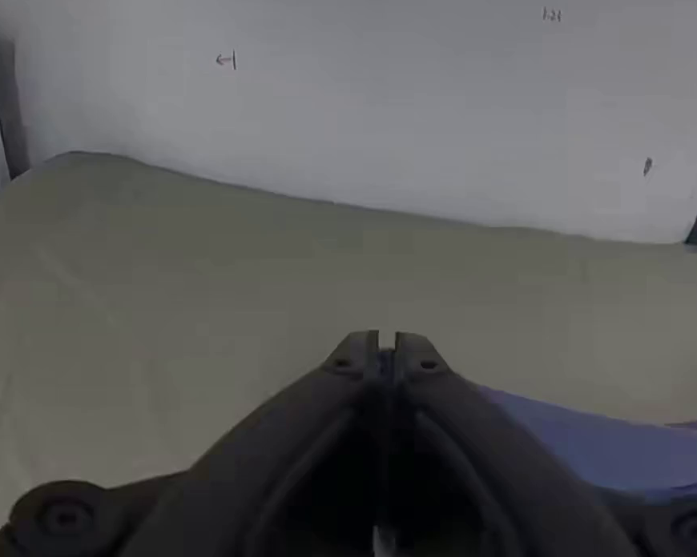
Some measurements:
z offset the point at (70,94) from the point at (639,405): 321 mm
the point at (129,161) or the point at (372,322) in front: the point at (372,322)
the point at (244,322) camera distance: 673 mm
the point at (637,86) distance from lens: 770 mm
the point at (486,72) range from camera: 793 mm
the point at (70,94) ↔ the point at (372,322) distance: 894 mm
